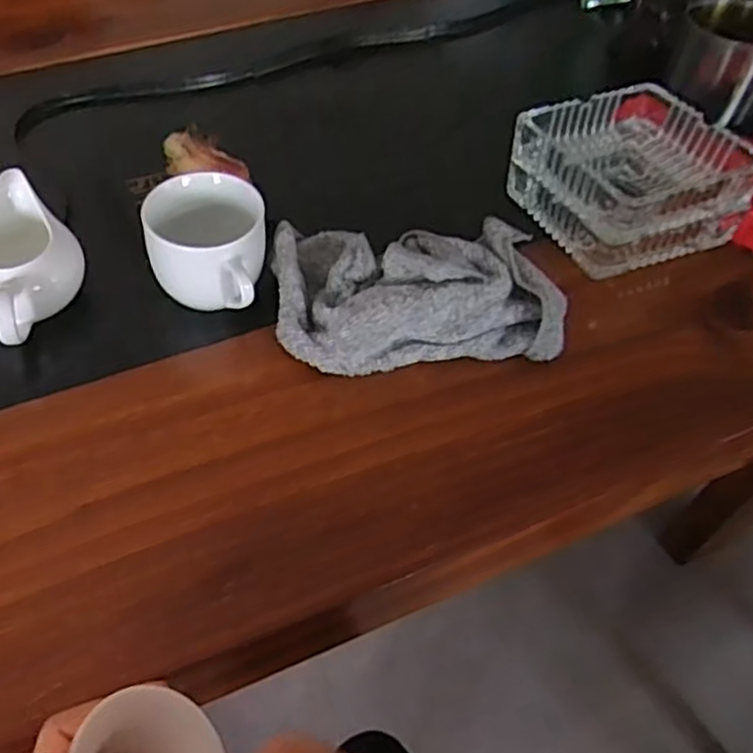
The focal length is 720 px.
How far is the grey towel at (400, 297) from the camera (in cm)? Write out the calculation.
Opposite edges: (278, 304), (566, 298)
Physical size ~ 18.5 cm
Size in the image = sqrt((566 - 278)**2 + (304 - 298)**2) = 288 px
Distance from the camera = focal length * physical size / size in the image = 720 * 18.5 / 288 = 46.2 cm
